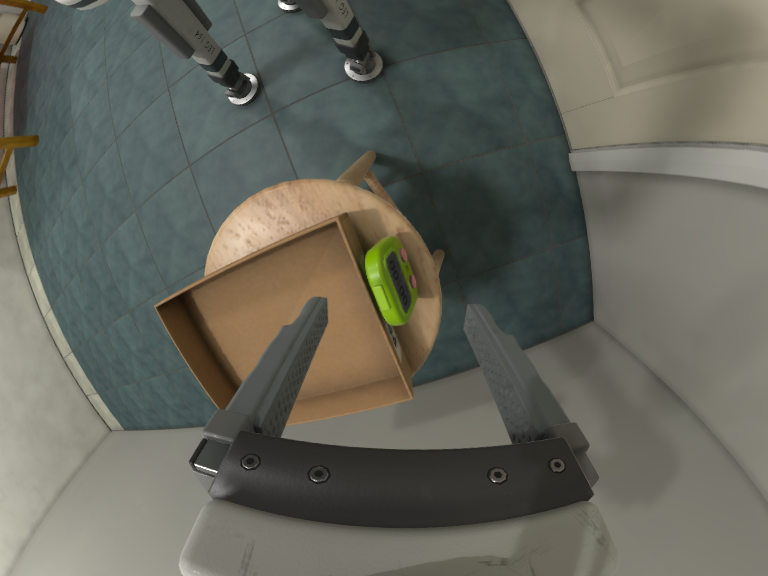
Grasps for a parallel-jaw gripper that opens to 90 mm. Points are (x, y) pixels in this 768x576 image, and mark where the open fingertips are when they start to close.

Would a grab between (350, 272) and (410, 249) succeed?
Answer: Yes

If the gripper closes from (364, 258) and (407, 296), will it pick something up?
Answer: No

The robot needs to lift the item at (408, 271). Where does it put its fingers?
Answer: [[358, 292], [419, 268]]

